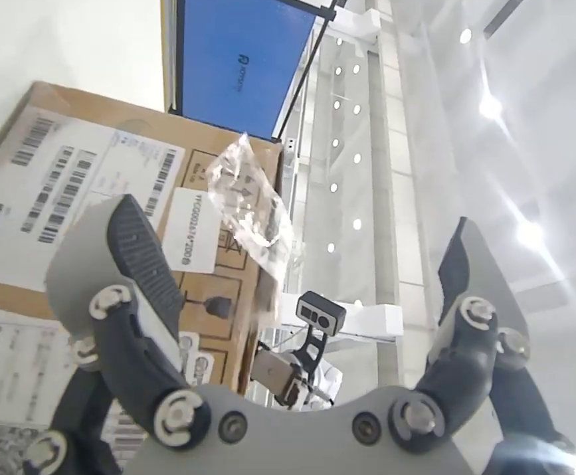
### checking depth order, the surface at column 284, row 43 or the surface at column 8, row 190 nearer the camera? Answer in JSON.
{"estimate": "surface at column 8, row 190"}

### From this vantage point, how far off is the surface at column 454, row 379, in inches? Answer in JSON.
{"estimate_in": 2.7}

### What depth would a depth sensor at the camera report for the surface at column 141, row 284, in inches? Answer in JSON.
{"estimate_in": 3.5}

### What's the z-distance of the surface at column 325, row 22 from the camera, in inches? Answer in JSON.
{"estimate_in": 82.3}

